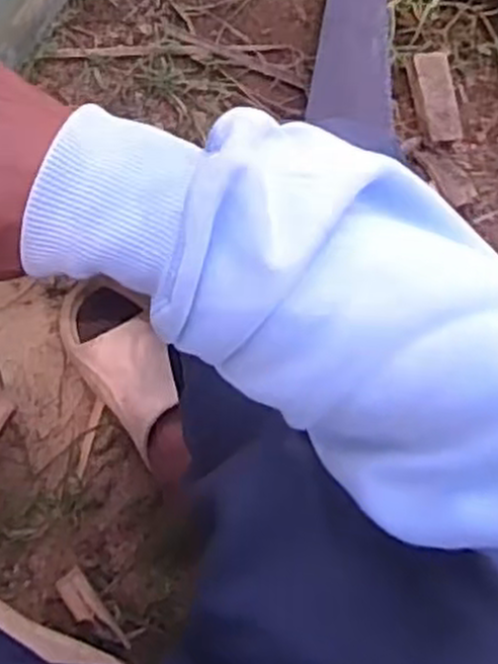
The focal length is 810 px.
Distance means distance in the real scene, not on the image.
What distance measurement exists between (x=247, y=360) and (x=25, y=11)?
37.2 cm

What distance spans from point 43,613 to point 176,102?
49.6 cm

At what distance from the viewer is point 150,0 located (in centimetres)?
78.8

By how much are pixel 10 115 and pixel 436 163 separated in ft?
1.880

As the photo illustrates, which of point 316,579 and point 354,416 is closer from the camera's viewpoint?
point 354,416

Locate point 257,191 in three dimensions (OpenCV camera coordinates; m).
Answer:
(0.003, -0.051, 0.290)

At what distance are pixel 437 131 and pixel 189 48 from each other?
0.255 metres

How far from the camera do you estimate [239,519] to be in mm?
410

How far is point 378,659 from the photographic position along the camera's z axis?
1.380 feet

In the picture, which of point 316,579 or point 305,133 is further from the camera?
point 316,579

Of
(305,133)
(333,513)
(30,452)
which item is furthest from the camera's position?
(30,452)

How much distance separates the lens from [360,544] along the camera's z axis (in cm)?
40.9

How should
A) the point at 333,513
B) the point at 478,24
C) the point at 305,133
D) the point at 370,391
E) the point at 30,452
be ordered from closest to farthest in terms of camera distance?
the point at 370,391, the point at 305,133, the point at 333,513, the point at 30,452, the point at 478,24

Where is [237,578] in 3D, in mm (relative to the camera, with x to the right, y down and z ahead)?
(-8, 119, 419)

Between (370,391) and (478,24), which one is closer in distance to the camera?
(370,391)

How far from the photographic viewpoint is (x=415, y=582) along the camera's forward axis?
0.415 metres

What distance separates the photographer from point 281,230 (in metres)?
0.295

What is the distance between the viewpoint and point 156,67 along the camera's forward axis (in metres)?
0.776

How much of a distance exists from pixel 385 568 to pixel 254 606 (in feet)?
0.218

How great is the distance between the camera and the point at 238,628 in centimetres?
42.5

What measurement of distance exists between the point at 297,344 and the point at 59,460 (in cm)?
49.1

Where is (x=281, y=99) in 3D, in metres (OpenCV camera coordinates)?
(0.033, -0.233, 0.795)

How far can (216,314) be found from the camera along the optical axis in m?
0.304
